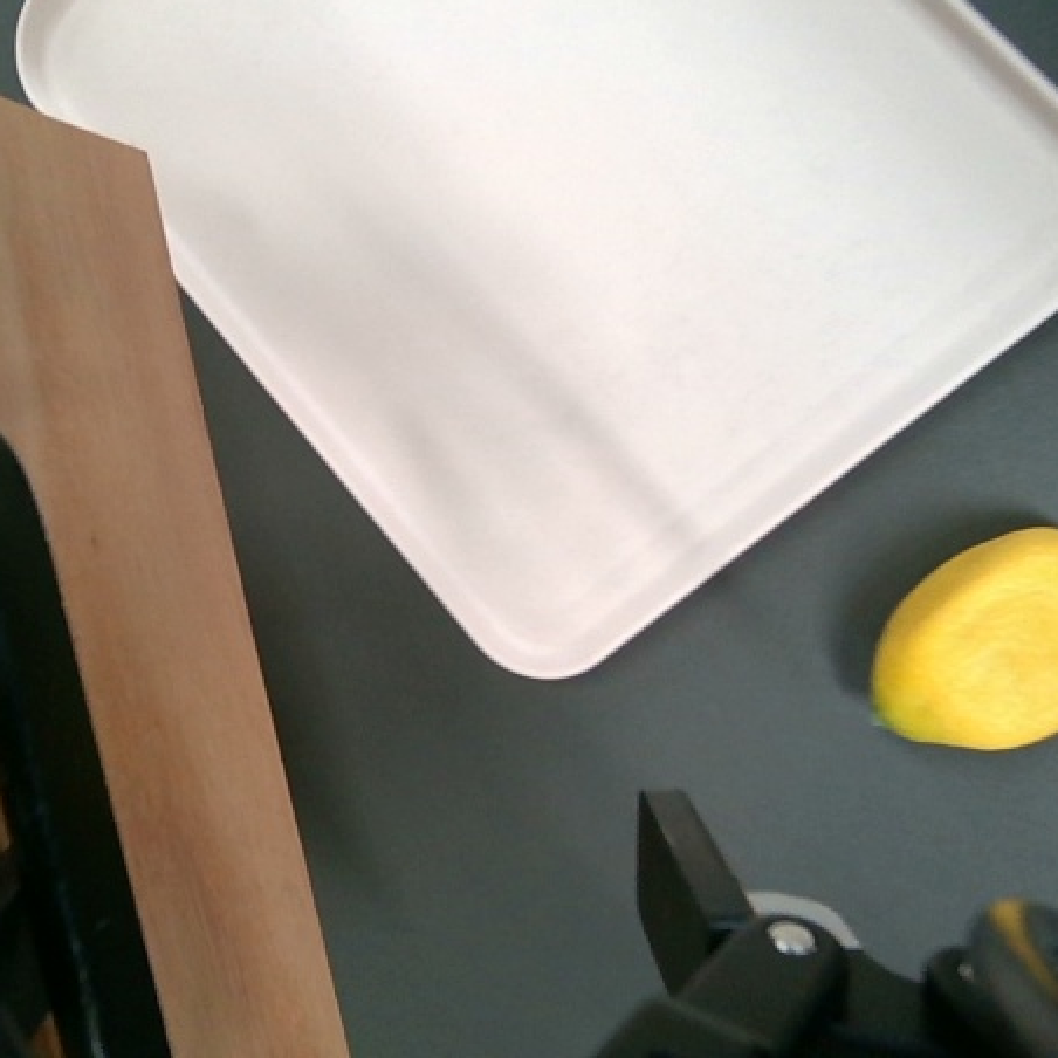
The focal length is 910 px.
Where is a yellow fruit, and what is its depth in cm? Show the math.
Pixel: (1010, 637)
Edges: (968, 549), (1038, 740)
Apparent size = sqrt((1038 - 968)**2 + (740 - 549)**2) = 203 px
Actual size ~ 6.3 cm
Depth = focal length * actual size / apparent size = 910 * 6.3 / 203 = 28.2 cm
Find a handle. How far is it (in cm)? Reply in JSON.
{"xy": [12, 612], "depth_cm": 10.7}
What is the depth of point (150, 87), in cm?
39.3
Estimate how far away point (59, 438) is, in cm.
17.5
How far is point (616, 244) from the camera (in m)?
0.335
